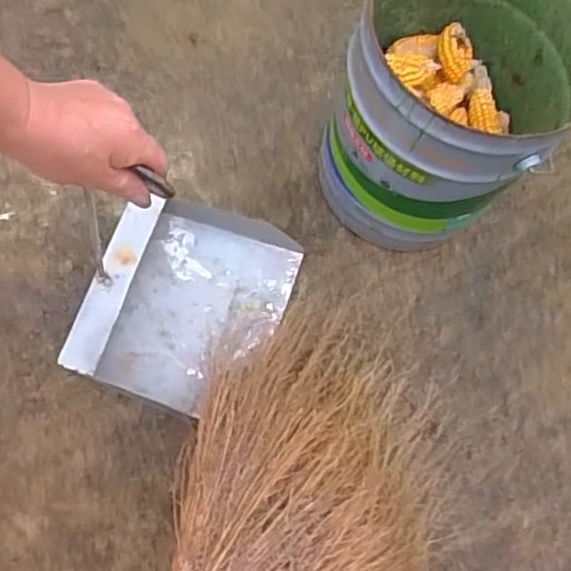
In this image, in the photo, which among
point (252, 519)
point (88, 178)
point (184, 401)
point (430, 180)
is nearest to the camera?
point (88, 178)

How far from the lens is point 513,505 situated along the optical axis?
2.974 ft

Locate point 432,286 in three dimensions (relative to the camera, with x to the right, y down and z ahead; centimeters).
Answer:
(22.4, 0.1, 98.4)

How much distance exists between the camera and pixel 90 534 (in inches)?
33.09

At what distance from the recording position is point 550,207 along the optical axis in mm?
1030

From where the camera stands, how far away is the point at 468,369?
951 millimetres

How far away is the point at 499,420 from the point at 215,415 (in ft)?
1.40

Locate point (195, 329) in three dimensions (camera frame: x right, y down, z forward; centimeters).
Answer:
(-13.3, 6.5, 93.0)

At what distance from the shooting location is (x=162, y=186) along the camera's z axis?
43.7 centimetres

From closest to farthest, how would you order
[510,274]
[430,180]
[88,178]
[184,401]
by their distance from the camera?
[88,178], [430,180], [184,401], [510,274]

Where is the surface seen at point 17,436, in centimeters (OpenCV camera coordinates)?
(-37.1, 20.9, 86.7)

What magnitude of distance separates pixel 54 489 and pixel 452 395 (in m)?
0.57

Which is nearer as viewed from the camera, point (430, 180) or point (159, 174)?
point (159, 174)

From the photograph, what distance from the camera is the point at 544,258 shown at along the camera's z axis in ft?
3.31

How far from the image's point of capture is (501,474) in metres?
0.91

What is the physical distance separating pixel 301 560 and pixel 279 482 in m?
0.09

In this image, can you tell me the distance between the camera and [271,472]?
0.74 meters

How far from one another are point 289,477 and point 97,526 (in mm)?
291

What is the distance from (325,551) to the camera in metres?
0.71

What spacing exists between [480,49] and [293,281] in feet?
1.40

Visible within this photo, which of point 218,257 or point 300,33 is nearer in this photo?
point 218,257

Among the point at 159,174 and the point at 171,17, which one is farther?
the point at 171,17

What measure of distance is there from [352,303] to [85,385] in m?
0.41
